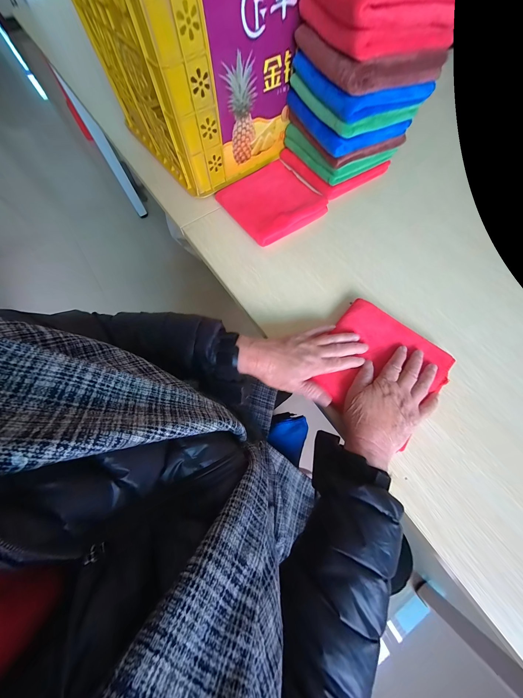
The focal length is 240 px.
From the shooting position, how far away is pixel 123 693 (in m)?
0.088

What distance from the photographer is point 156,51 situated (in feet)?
1.081

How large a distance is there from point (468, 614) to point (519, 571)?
82.1 centimetres

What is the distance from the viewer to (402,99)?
385 millimetres

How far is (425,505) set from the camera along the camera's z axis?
301 mm

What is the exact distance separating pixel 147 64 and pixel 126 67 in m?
0.132

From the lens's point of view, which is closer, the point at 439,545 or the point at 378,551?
the point at 378,551

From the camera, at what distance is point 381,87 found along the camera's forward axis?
1.172 feet

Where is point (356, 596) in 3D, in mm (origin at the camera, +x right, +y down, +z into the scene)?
(81, 211, 203)

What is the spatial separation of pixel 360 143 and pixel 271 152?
223 mm

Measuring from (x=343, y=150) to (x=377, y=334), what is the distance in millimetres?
341

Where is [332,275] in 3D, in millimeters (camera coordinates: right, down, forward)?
(142, -145, 474)

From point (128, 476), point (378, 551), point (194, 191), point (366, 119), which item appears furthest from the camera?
point (194, 191)

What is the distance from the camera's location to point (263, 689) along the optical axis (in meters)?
0.122

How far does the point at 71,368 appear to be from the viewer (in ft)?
0.482

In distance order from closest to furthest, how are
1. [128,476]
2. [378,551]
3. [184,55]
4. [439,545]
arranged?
[128,476]
[378,551]
[439,545]
[184,55]

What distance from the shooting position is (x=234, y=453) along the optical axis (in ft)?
0.647

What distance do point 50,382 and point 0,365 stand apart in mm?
23

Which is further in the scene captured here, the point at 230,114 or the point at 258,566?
the point at 230,114

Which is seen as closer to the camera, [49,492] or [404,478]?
[49,492]

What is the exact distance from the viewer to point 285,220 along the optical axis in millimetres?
462

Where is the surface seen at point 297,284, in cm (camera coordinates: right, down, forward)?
(6.9, -12.4, 46.0)

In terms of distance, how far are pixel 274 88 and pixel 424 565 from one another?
60.92 inches
